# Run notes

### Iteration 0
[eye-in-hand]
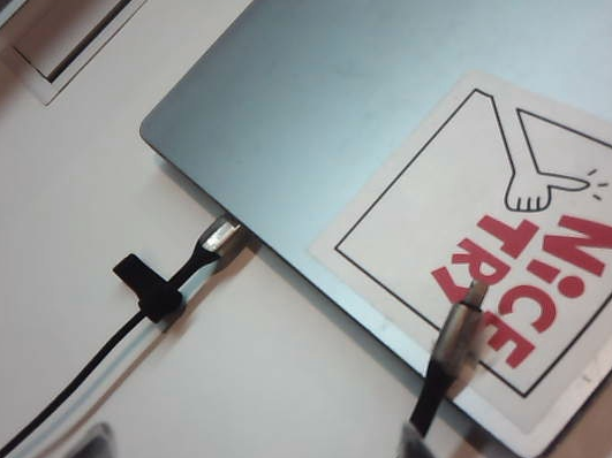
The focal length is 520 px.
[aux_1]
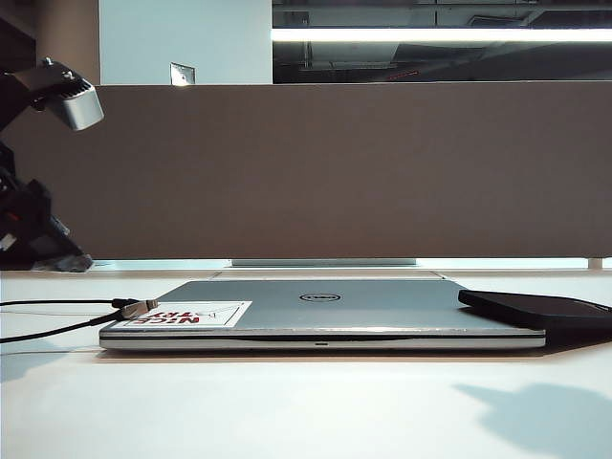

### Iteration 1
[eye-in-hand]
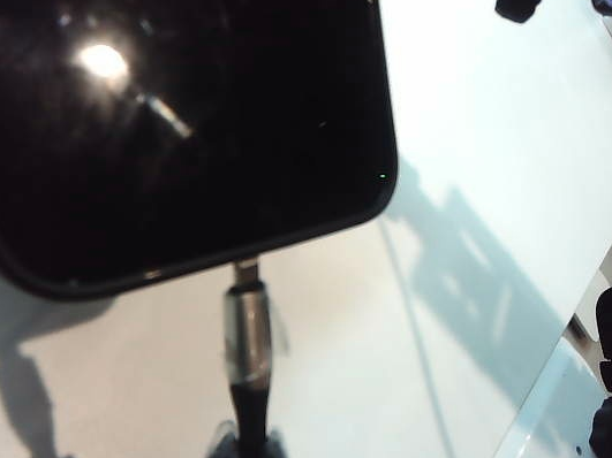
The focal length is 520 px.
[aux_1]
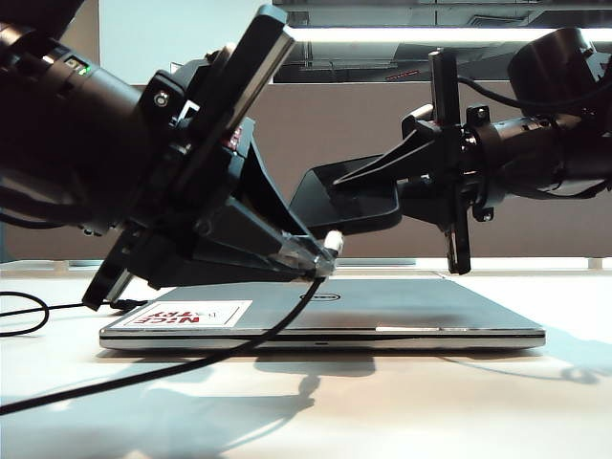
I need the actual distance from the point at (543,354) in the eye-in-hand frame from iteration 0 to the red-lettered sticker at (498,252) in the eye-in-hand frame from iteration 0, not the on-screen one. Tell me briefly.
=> Roughly 3 centimeters in a straight line.
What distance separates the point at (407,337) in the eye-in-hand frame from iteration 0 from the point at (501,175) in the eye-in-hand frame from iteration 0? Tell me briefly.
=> Around 6 centimeters.
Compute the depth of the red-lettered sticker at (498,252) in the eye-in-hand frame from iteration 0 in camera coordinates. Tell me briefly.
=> Depth: 16 centimeters.
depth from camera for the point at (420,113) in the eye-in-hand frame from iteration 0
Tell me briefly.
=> Estimated at 20 centimeters.
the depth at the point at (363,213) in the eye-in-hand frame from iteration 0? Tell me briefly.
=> Looks like 18 centimeters.
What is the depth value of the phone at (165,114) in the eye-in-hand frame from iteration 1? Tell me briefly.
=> 9 centimeters from the camera.
